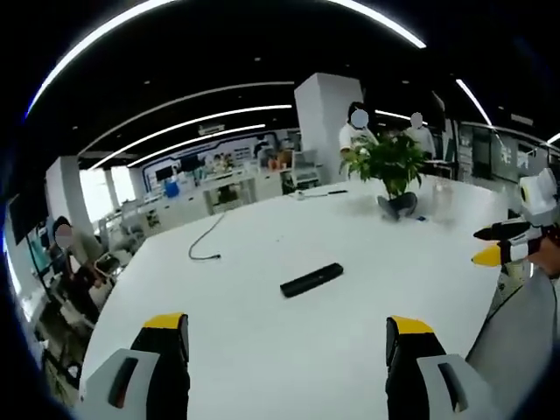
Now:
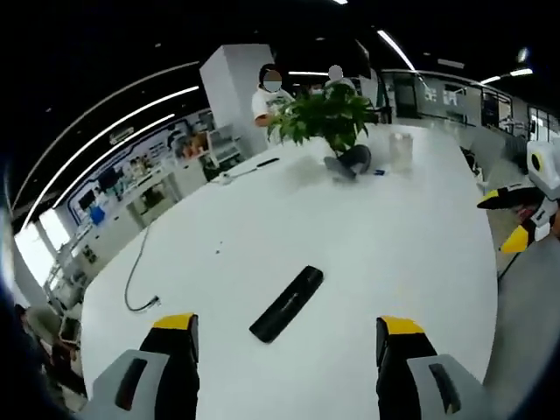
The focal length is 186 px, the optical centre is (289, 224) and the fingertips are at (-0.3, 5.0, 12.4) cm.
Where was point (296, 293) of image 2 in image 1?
[321, 276]
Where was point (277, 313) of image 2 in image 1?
[303, 283]
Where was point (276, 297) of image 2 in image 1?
[306, 274]
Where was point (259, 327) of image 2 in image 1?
[287, 287]
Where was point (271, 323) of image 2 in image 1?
[296, 288]
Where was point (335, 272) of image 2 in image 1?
[354, 272]
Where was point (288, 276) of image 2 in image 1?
[320, 266]
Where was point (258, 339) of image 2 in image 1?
[283, 293]
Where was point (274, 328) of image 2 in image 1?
[297, 291]
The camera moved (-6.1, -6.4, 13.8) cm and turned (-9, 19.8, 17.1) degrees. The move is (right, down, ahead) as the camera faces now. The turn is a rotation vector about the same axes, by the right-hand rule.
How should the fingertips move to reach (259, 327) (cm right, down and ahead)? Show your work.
In image 1: (287, 287)
Lens distortion: too large to triangulate
Depth by eye ≈ 24.6 cm
Right of the camera ≈ -4.5 cm
Down from the camera ≈ 15.5 cm
Offset = (right, down, depth) − fingertips = (-4.5, 15.5, 24.6) − (-0.3, 5.0, 12.4) = (-4.2, 10.5, 12.2) cm
Between the fingers? no
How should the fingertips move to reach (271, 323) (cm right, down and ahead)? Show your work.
In image 1: (296, 288)
Lens distortion: too large to triangulate
Depth by eye ≈ 24.9 cm
Right of the camera ≈ -2.7 cm
Down from the camera ≈ 14.8 cm
Offset = (right, down, depth) − fingertips = (-2.7, 14.8, 24.9) − (-0.3, 5.0, 12.4) = (-2.4, 9.8, 12.5) cm
Between the fingers? no
